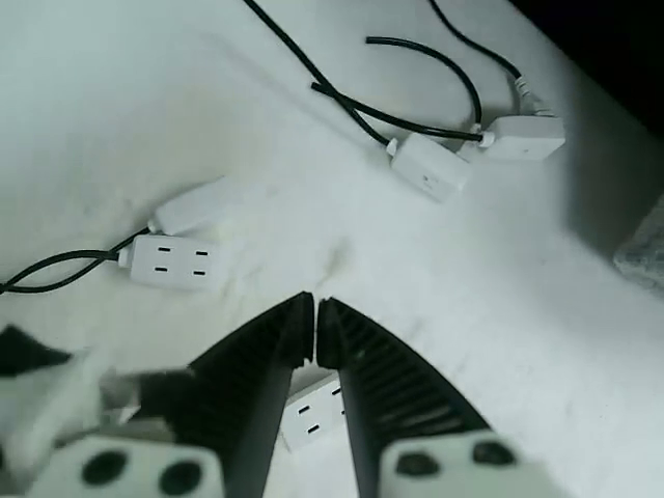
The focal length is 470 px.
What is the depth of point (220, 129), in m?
0.313
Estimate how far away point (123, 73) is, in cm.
31.4
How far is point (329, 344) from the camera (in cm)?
12.2
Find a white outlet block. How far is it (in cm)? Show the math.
Position in the image: (314, 410)
Opposite edges: (301, 391), (324, 432)
Span in the image = sqrt((324 - 301)^2 + (432 - 391)^2) = 47 px
True span ≈ 2.8 cm
Distance = focal length * true span / span in the image = 470 * 2.8 / 47 = 28.0 cm
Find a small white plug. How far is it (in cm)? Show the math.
Position in the image: (158, 259)
Opposite edges: (120, 256), (221, 267)
Span in the image = sqrt((221 - 120)^2 + (267 - 256)^2) = 102 px
True span ≈ 6.1 cm
Distance = focal length * true span / span in the image = 470 * 6.1 / 102 = 28.1 cm
